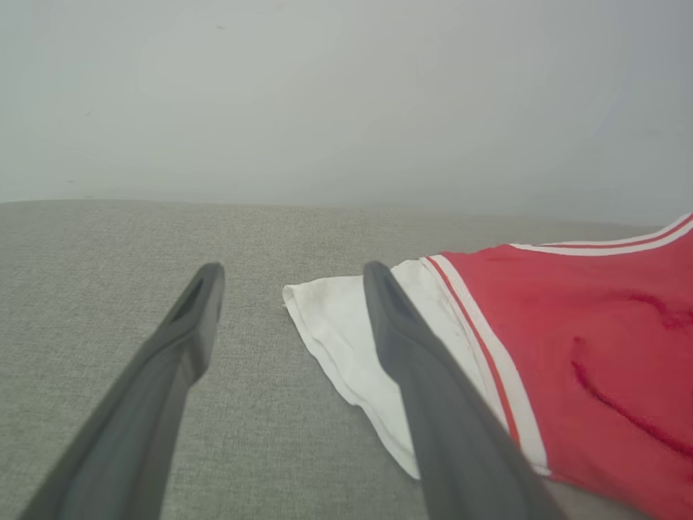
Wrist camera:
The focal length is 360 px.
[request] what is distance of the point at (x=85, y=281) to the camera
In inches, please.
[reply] About 9.3 in from the camera.
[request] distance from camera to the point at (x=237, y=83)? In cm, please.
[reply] About 46.9 cm.
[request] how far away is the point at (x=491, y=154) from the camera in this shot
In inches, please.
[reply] Depth: 22.2 in.
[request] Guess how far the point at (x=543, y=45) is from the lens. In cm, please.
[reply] Roughly 48.0 cm.
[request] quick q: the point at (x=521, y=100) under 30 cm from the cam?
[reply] nope
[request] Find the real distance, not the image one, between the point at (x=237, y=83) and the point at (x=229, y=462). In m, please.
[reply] About 0.472 m, straight-line.
